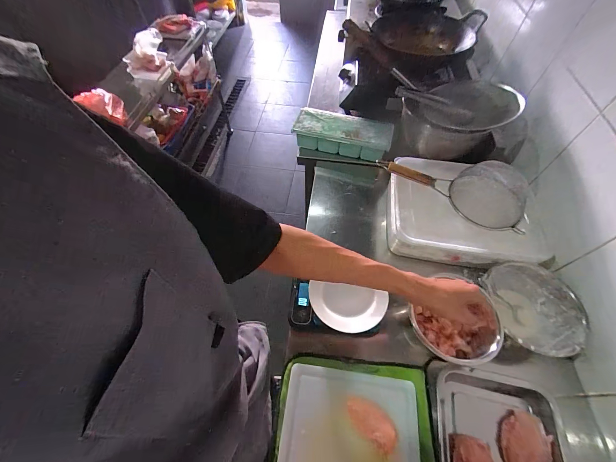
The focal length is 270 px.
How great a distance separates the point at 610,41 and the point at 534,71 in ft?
0.57

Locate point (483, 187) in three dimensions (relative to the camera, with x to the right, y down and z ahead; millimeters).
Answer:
(430, -107, 665)

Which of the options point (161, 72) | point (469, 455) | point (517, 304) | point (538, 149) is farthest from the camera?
point (161, 72)

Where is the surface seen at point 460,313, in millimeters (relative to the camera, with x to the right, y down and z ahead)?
(225, 122, 399)

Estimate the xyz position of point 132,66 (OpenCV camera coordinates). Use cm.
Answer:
(-81.9, -77.0, 126.6)

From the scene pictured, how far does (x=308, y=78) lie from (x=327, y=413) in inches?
105.50

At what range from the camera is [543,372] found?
1.957 ft

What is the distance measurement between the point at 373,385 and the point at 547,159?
695mm

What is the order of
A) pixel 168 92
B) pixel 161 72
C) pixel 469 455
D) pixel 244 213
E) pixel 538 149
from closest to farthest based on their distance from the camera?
1. pixel 244 213
2. pixel 469 455
3. pixel 538 149
4. pixel 161 72
5. pixel 168 92

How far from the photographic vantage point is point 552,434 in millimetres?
476

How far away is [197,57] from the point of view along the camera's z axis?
1732mm

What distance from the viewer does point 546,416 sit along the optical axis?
0.49m

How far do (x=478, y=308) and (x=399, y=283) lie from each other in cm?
15.6

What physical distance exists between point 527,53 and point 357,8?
770 mm

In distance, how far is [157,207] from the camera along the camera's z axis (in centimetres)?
21.5

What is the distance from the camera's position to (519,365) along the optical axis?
62.6 cm

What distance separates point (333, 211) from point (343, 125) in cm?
27.2

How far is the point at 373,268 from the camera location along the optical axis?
38.5cm

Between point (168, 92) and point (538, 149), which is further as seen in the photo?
point (168, 92)

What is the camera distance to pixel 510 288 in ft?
2.04

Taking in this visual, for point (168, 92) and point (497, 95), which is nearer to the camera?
point (497, 95)

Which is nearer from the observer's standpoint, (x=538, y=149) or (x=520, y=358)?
(x=520, y=358)

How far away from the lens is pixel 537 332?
0.58 meters
